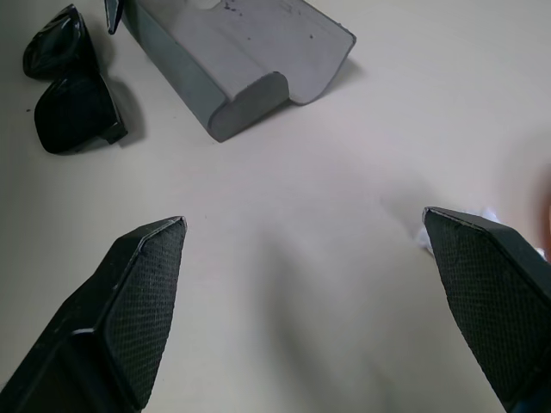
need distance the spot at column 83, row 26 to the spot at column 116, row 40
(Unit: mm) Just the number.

28

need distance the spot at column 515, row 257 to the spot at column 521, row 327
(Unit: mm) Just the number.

13

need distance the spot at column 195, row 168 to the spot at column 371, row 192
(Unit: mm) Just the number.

107

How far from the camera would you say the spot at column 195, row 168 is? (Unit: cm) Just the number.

20.8

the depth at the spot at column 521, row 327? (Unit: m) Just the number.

0.061

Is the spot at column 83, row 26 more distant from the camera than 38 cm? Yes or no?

No.

